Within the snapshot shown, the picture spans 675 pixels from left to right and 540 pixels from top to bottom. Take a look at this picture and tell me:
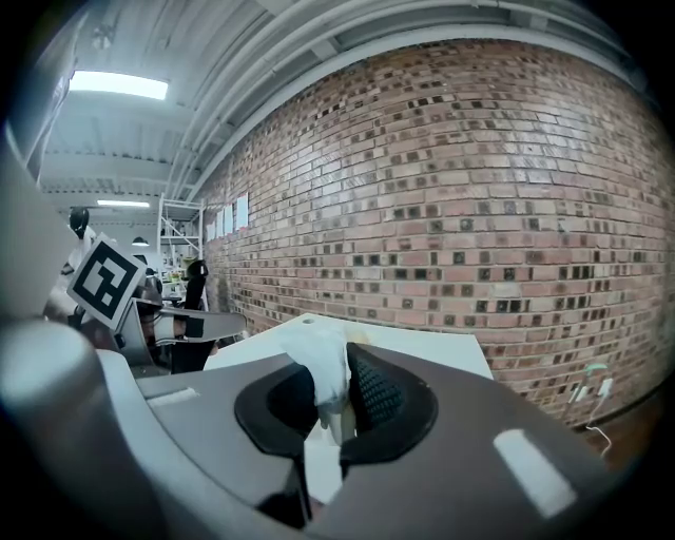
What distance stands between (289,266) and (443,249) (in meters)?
0.80

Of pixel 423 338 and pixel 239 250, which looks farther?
pixel 239 250

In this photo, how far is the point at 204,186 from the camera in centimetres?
194.7

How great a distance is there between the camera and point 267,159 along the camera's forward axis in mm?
1026

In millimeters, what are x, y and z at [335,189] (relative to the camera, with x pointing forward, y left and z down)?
(743, 15, -384)

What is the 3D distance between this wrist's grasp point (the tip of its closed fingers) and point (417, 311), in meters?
0.59

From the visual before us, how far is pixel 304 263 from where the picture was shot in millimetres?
875

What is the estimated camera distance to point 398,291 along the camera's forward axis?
0.63 meters

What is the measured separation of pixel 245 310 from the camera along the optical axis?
1.28m

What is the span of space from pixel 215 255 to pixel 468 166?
2296 millimetres

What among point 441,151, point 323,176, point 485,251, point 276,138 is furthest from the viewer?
point 276,138

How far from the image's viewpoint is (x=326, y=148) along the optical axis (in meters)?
0.76

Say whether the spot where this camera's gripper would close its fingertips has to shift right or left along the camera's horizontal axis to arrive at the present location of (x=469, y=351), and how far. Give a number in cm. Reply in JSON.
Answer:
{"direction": "right", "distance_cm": 42.3}

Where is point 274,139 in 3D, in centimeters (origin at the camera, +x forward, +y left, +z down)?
(98.6, 49.5, -97.9)

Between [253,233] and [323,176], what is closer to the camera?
[323,176]

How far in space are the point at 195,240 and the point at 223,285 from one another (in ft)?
3.70

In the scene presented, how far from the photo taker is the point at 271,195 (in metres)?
1.00

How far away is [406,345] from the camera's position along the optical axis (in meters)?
0.49

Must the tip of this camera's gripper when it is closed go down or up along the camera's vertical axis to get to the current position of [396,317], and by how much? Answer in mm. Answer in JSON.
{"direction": "down", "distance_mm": 165}

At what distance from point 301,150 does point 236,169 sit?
955 mm

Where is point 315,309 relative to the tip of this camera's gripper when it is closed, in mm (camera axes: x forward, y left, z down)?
(748, 120, 185)

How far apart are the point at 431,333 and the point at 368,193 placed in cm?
64.4

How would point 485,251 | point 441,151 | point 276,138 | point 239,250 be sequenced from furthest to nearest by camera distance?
point 239,250
point 276,138
point 441,151
point 485,251

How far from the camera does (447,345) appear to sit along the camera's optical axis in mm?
447

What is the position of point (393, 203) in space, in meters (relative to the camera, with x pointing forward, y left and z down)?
(0.610, -0.226, -0.262)

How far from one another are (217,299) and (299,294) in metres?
1.48

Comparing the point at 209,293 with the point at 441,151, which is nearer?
the point at 441,151
